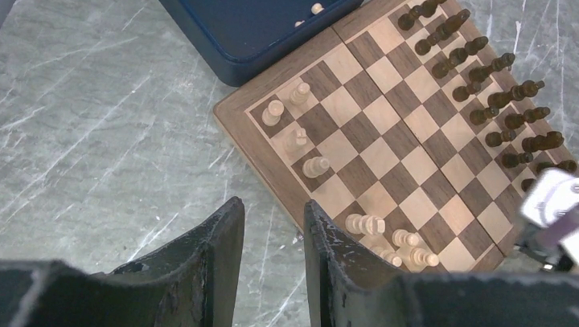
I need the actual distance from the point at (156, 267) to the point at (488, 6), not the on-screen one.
48.4cm
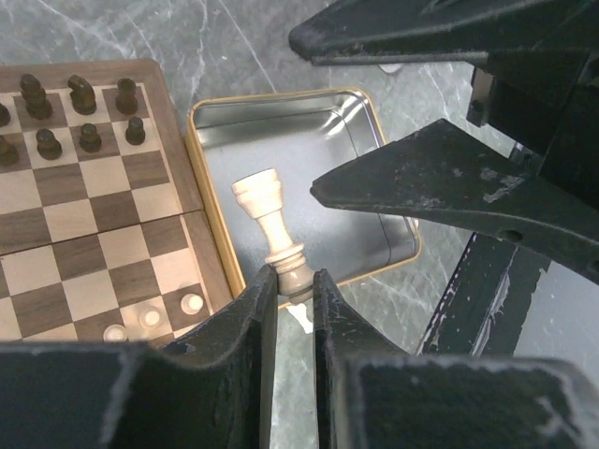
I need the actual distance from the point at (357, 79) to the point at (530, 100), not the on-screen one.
33.9cm
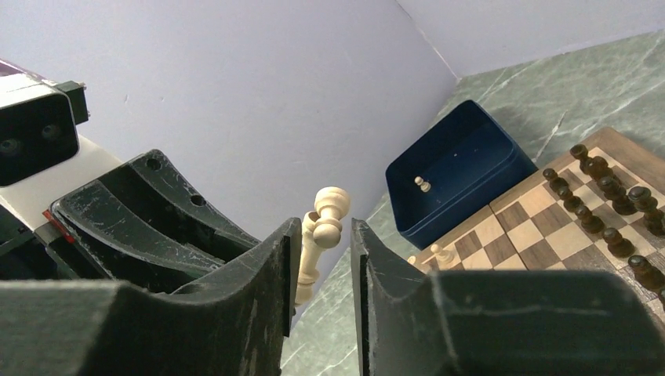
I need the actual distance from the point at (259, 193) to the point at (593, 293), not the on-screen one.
60.1cm
